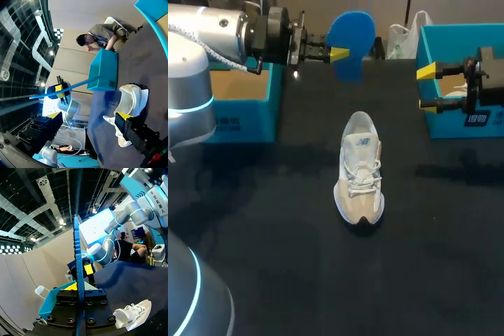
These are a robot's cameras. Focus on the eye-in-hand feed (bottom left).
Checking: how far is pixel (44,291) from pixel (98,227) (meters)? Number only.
2.689
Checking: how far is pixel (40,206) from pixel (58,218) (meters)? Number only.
2.232
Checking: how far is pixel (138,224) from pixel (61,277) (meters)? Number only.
2.659
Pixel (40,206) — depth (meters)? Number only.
3.529
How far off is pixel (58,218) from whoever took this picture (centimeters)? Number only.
568.1
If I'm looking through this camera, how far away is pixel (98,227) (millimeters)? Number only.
1871
